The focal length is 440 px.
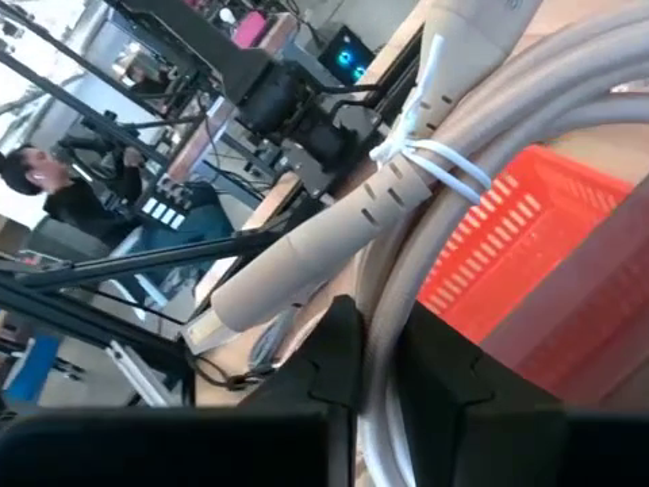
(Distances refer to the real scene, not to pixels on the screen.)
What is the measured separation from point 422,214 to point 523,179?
21.8 centimetres

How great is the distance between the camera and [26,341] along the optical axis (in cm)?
419.8

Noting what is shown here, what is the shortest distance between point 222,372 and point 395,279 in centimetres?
48.8

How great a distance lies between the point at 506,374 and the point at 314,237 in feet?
0.129

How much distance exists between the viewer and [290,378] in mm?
66

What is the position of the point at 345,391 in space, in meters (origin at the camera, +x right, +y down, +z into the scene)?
(0.003, 0.021, 0.063)

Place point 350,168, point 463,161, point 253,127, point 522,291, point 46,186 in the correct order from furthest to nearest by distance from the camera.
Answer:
point 46,186 → point 350,168 → point 253,127 → point 522,291 → point 463,161

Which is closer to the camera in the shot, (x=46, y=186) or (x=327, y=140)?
(x=327, y=140)

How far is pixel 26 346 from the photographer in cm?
416.8

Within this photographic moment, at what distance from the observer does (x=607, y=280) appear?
0.602 ft

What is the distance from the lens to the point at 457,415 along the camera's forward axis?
62 millimetres

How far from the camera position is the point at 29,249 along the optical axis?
7.161 feet

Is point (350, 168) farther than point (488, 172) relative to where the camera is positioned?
Yes

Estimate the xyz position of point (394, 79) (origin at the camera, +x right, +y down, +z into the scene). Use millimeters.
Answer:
(89, -208, 552)

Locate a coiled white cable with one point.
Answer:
[498, 153]

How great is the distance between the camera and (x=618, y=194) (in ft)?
0.632

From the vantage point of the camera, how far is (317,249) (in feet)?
0.262

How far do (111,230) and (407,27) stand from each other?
1891 mm
